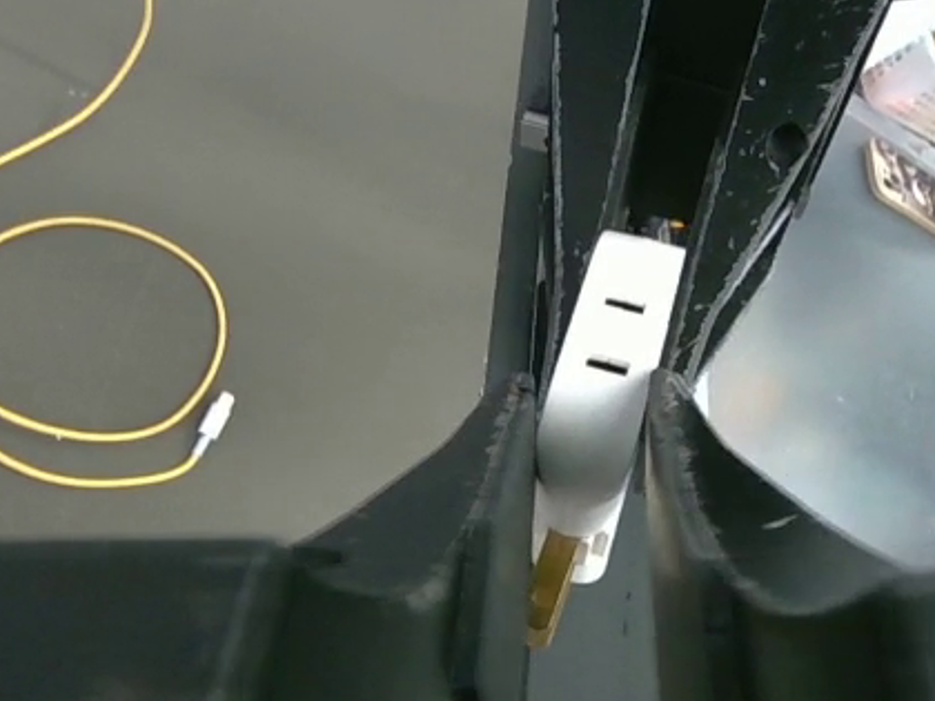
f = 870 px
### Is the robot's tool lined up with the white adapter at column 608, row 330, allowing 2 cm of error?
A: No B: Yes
B

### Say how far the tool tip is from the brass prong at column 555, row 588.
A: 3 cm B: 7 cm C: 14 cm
A

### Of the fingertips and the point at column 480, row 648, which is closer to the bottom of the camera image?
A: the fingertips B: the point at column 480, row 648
B

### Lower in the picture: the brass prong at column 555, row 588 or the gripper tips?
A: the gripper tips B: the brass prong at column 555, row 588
B

